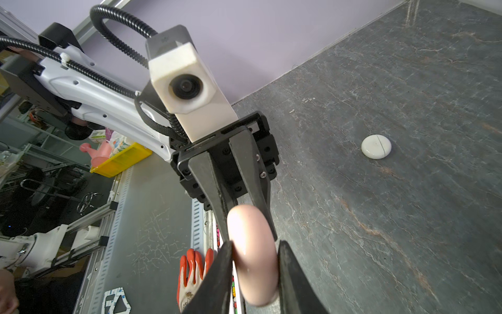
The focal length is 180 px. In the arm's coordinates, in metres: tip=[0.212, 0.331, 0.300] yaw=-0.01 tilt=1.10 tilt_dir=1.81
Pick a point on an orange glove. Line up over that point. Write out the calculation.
Orange glove: at (189, 285)
Where the gripper would land: (251, 251)
Offset right in the picture ≈ -0.279 m
Offset up in the picture ≈ -0.026 m
Picture right, in the arm's axes = (cos(yaw), sin(yaw)) = (cos(-0.01), sin(-0.01)) = (1.000, -0.010)
Picture up, in the arm's axes = (-sin(yaw), cos(yaw)) = (0.010, 1.000)
Move = offset right · picture right + offset up · picture up = -0.279 · (1.000, -0.010) + (-0.026) · (0.010, 1.000) = (-0.279, -0.023) m
Target = tip + move = (0.212, 0.331) + (-0.279, -0.023) = (-0.067, 0.308) m
Distance to move = √((-0.279)² + (-0.023)²) = 0.280 m
Lined up to begin with (within 0.02 m)? 0.280 ≥ 0.02, so no
